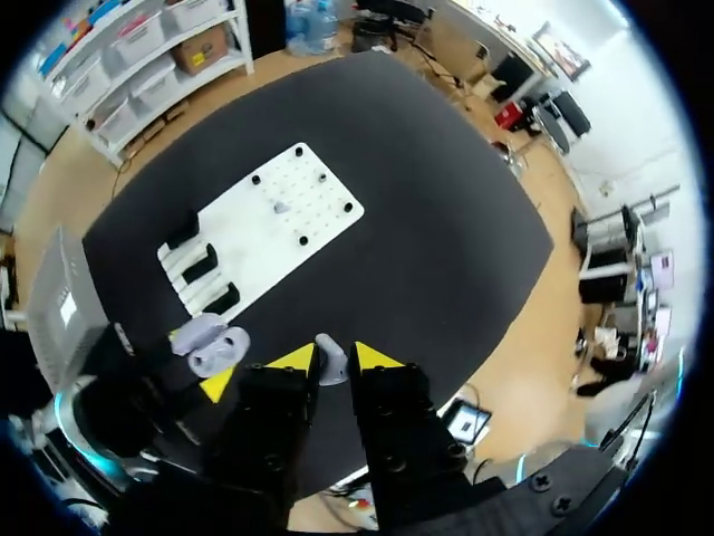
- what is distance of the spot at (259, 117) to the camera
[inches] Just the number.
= 13.7
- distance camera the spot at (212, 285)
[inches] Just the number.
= 11.6
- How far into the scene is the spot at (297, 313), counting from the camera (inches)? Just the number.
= 12.3
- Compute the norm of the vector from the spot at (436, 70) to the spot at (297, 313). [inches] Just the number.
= 84.4
